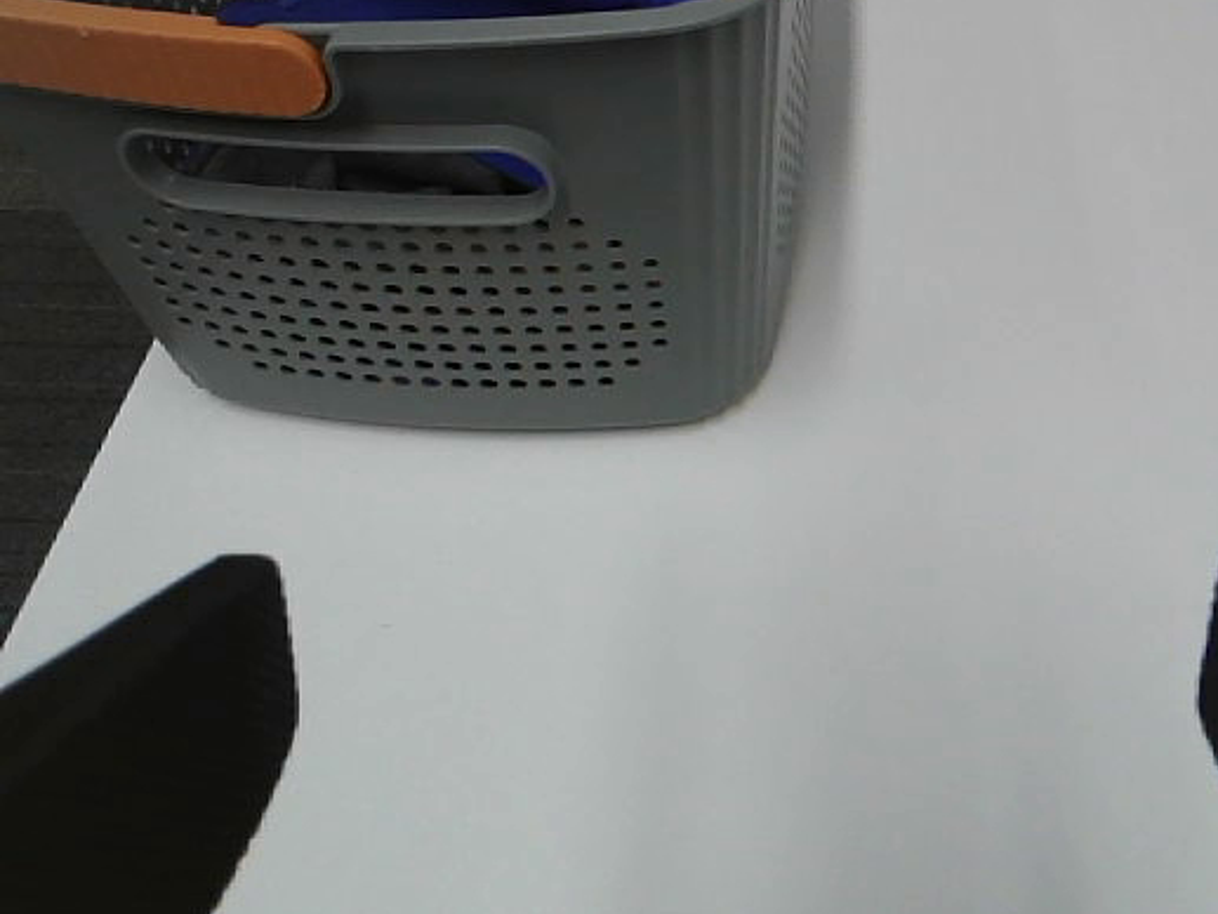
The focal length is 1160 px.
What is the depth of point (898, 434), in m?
0.44
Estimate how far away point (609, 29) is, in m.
0.28
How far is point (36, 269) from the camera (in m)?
1.36
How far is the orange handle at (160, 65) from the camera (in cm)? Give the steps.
Actual span ≈ 2.5 cm
Edge pixels: (156, 107), (167, 13)
Span in the image = √((167 - 156)² + (107 - 13)²) = 95 px
Depth = focal length · actual span / span in the image = 1160 · 2.5 / 95 = 30.5 cm
